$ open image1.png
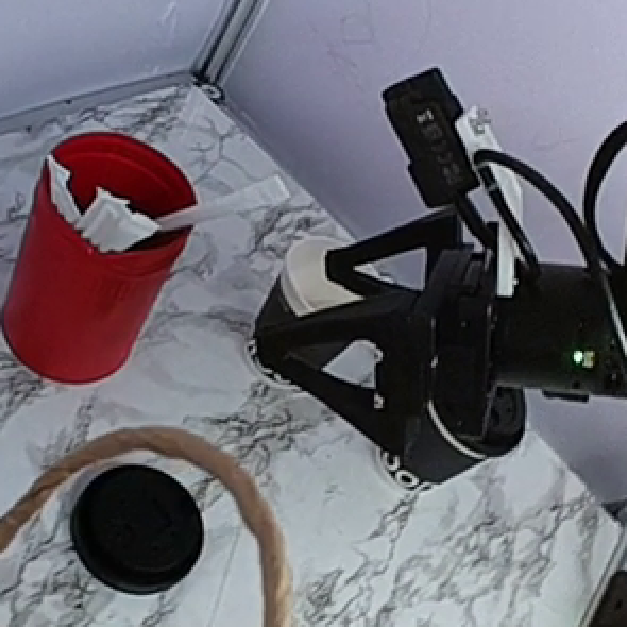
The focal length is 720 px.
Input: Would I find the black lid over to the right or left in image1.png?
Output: left
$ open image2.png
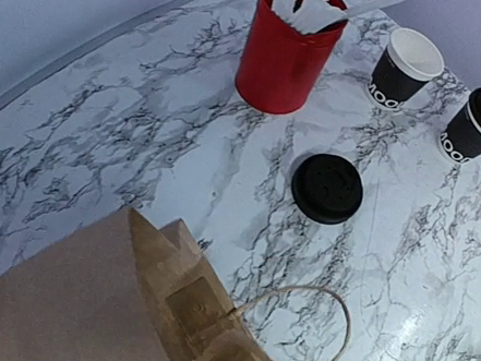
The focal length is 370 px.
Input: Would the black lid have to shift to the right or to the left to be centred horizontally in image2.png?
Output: left
